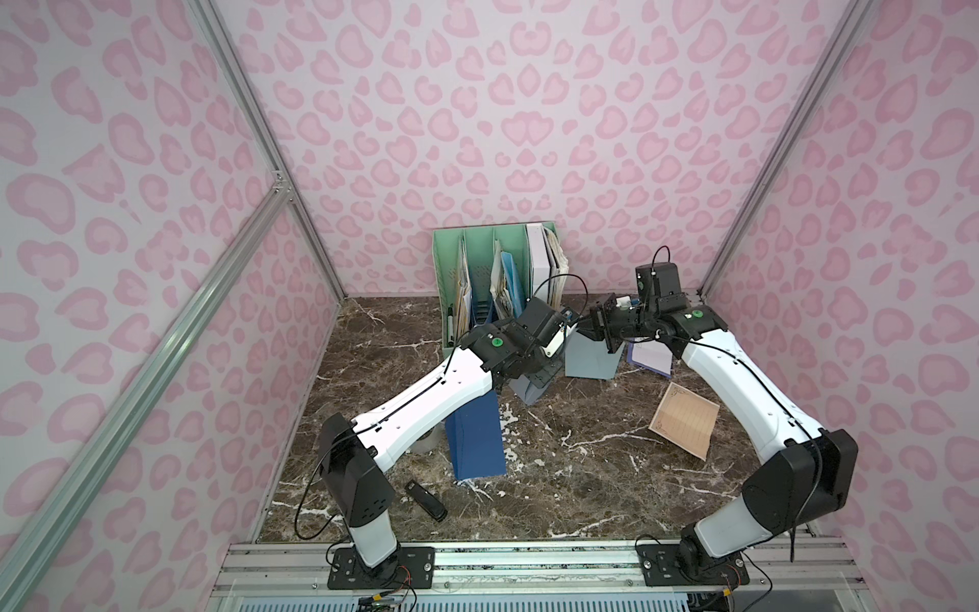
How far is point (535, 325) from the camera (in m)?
0.571
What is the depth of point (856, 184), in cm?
75.0
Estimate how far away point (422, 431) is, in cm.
48.5
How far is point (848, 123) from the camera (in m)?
0.757
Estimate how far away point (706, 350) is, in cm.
53.3
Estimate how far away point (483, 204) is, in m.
1.043
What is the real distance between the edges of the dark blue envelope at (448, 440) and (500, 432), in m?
0.127
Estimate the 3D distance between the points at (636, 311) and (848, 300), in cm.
46.3
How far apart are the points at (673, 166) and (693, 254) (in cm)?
31.6
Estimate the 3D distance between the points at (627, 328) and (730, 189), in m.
0.615
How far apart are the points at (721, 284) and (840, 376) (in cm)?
46.4
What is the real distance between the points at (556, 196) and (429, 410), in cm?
75.0
